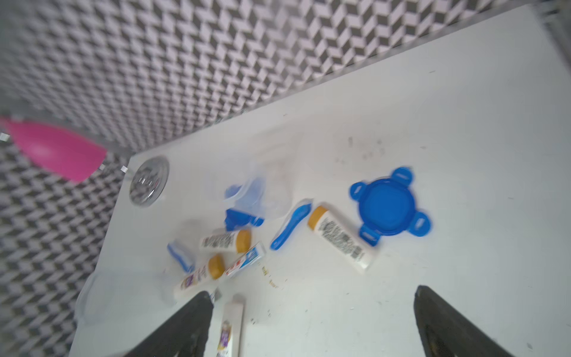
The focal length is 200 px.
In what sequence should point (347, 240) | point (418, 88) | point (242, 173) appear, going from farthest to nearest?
point (242, 173) > point (418, 88) > point (347, 240)

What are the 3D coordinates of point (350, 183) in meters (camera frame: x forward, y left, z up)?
(0.350, -0.088, 0.006)

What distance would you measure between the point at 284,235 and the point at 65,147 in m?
0.440

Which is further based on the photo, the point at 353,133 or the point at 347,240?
the point at 353,133

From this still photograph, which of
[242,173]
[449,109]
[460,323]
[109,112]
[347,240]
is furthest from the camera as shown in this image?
[109,112]

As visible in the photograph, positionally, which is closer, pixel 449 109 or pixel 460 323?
pixel 460 323

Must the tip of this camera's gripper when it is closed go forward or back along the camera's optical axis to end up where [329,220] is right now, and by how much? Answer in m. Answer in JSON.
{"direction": "forward", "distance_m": 0.226}

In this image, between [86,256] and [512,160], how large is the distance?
1034 mm

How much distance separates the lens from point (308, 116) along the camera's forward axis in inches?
17.34

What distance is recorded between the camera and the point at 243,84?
0.493m

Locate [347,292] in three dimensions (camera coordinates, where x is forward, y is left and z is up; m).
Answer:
(0.298, -0.070, -0.147)

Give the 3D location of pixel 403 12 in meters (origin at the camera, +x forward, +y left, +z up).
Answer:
(0.361, -0.186, 0.296)

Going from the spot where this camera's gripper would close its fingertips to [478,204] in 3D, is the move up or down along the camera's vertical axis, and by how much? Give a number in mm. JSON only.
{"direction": "up", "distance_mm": 29}

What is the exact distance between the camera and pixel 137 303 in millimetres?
467

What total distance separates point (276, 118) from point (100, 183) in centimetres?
66.0

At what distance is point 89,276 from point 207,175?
0.494 m

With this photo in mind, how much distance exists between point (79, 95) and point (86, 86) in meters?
0.049

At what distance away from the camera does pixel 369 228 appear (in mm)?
310

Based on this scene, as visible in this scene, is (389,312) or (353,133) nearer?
(389,312)

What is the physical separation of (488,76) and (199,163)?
2.050ft

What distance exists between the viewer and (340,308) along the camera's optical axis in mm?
295

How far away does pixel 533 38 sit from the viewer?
310mm

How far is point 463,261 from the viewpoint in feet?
0.846

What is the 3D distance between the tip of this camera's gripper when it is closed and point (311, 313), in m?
0.251

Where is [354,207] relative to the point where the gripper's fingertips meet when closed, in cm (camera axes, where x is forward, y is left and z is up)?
(24.0, -9.0, 1.8)

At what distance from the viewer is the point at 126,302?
48.2 cm

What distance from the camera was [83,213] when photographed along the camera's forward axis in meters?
0.618
